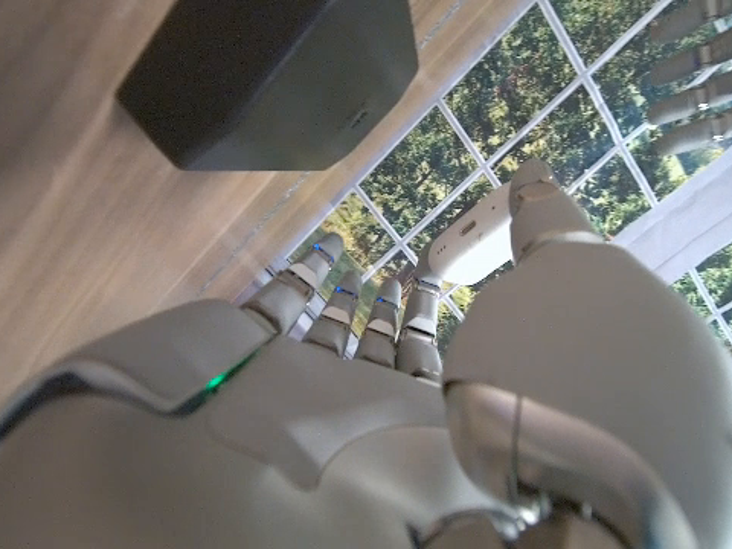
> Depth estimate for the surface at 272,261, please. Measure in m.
0.687
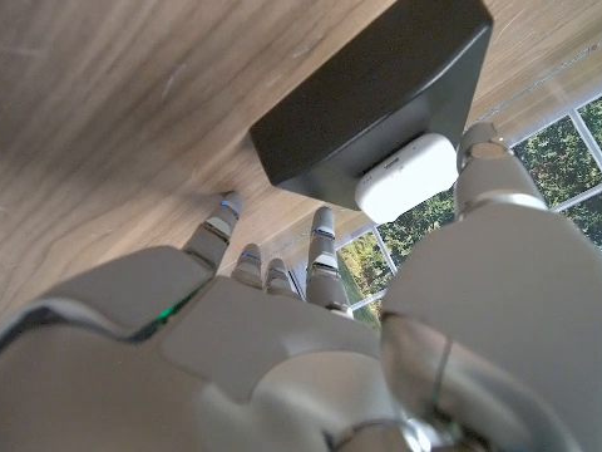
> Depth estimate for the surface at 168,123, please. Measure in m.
0.115
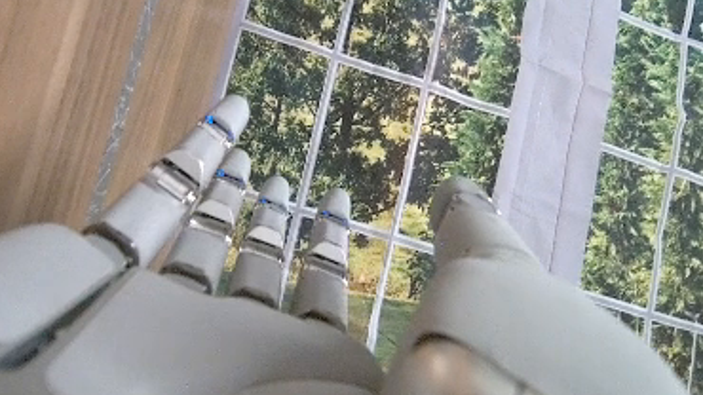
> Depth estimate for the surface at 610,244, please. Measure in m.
0.646
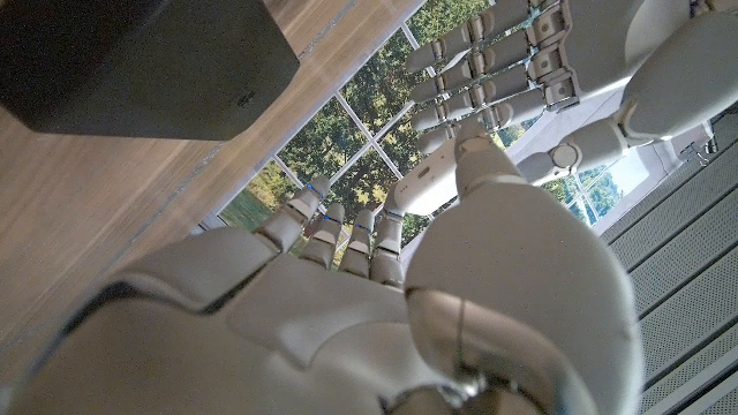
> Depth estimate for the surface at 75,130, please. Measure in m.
0.112
